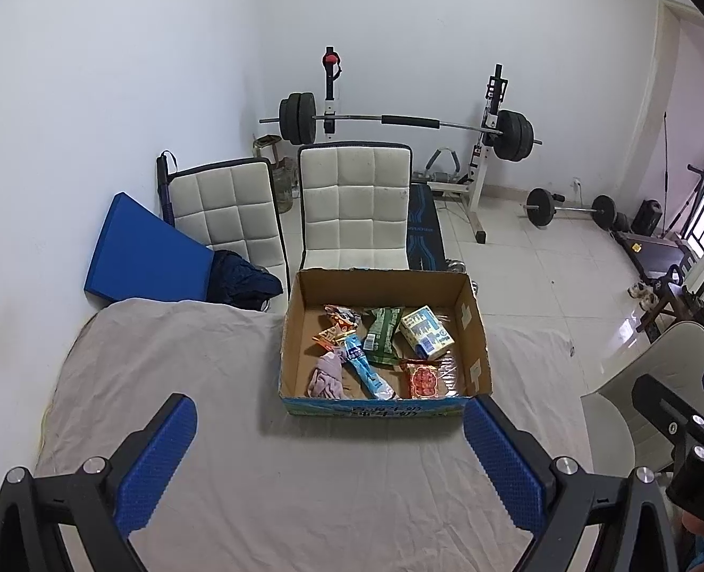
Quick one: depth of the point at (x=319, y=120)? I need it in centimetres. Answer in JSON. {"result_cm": 179.4}
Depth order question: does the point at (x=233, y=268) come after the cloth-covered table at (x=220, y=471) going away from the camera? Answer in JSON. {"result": true}
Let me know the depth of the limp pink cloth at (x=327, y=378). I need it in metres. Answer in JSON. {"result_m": 0.527}
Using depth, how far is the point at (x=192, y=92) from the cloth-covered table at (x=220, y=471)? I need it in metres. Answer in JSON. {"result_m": 1.324}
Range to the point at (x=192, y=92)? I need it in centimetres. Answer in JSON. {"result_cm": 104.2}
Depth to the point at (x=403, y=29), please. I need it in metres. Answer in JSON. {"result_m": 1.529}
